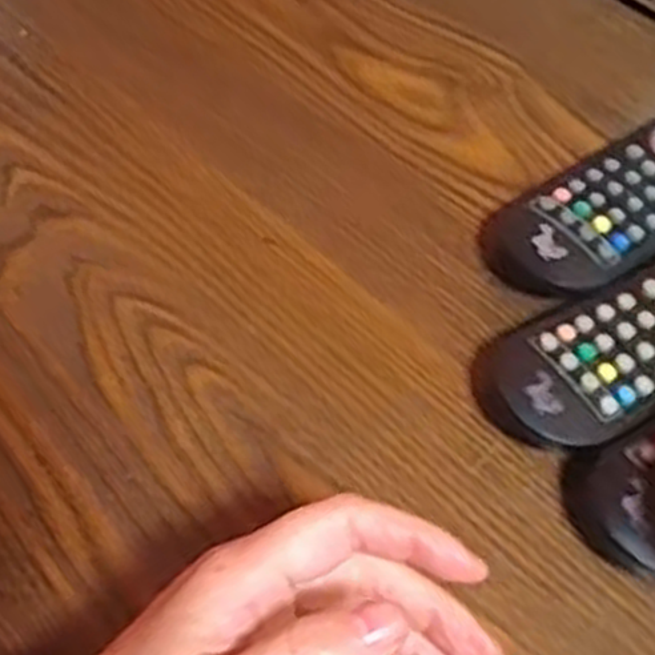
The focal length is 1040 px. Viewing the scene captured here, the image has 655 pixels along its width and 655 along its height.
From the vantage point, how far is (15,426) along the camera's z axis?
1.221 feet

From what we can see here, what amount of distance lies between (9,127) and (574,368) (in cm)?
26.0

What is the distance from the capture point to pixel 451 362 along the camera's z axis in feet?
1.361

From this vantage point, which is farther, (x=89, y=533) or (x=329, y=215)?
(x=329, y=215)

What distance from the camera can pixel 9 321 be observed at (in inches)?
15.80

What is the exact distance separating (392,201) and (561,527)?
15.5cm

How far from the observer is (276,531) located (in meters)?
0.278

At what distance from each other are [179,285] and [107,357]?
45mm

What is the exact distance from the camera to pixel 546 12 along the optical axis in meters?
0.547

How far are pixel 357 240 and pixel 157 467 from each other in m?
0.134

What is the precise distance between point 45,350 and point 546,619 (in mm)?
203

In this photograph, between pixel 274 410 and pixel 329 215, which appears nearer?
pixel 274 410

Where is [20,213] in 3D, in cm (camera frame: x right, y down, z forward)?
(-13.0, -4.8, 42.6)

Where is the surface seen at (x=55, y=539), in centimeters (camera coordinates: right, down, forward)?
(-9.4, 7.4, 35.2)

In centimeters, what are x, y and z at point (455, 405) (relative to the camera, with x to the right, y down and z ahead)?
(4.7, 2.9, 40.5)

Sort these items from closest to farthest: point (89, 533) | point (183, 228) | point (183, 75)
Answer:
1. point (89, 533)
2. point (183, 228)
3. point (183, 75)

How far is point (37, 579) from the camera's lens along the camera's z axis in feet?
1.132

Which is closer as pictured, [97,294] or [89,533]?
[89,533]

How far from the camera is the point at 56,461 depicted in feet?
1.205

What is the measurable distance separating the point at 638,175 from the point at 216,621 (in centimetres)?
27.6

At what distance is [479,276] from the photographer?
0.439m

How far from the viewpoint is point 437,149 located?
0.476 meters

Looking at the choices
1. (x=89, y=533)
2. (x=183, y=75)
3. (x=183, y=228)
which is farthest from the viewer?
(x=183, y=75)
